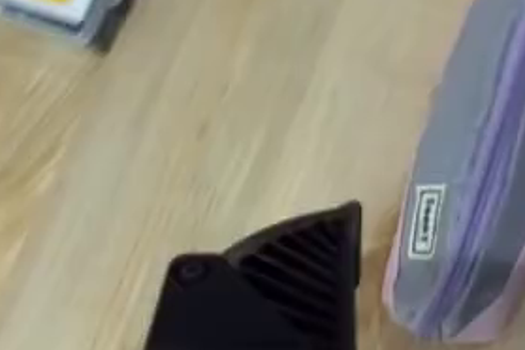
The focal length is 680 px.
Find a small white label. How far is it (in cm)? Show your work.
Position in the image: (428, 206)
Opposite edges: (418, 258), (431, 185)
Size in the image = sqrt((431 - 418)**2 + (258 - 185)**2) = 74 px
Actual size ~ 3.6 cm
Depth = focal length * actual size / size in the image = 680 * 3.6 / 74 = 33.1 cm
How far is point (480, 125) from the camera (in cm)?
32.2
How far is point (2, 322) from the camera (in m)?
0.435
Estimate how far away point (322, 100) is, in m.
0.437
